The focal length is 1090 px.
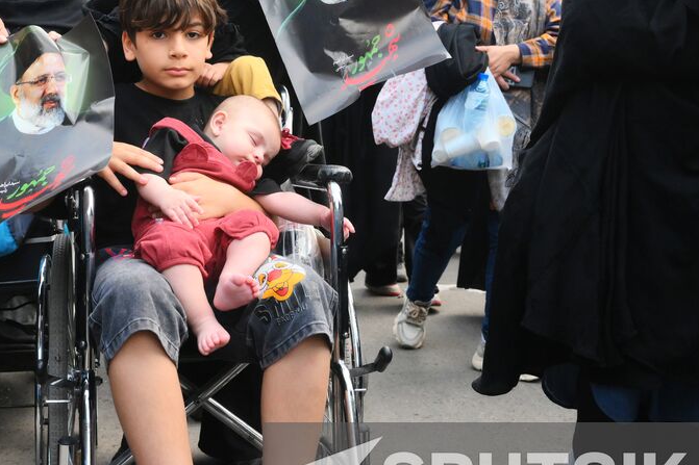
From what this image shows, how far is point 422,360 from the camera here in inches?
210

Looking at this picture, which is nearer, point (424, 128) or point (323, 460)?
point (323, 460)

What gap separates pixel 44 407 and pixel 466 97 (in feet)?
8.56

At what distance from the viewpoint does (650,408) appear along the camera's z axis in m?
3.27

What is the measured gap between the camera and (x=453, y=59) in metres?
4.96

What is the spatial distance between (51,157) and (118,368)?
58cm

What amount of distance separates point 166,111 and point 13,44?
53 centimetres

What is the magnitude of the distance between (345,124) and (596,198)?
3133 millimetres

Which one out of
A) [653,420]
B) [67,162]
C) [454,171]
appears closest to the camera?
[67,162]

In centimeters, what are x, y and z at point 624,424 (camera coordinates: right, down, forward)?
(76, 54, 325)

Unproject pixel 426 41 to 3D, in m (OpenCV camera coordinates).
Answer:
(0.22, -0.56, 3.23)

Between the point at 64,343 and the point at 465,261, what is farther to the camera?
the point at 465,261

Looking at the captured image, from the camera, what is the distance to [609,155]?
10.2ft

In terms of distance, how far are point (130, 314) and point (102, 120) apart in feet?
1.89

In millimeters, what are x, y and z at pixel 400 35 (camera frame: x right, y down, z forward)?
(150, -583, 3240)

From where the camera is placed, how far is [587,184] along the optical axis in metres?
3.10

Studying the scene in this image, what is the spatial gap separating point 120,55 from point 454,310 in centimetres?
354

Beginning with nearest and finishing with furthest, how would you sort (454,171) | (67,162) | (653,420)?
(67,162), (653,420), (454,171)

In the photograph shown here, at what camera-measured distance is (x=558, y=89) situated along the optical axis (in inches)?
126

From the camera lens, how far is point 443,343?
18.6ft

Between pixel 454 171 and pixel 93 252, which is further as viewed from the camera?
pixel 454 171

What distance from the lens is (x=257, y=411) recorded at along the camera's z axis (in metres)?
3.42

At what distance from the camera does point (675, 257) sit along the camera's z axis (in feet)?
10.0
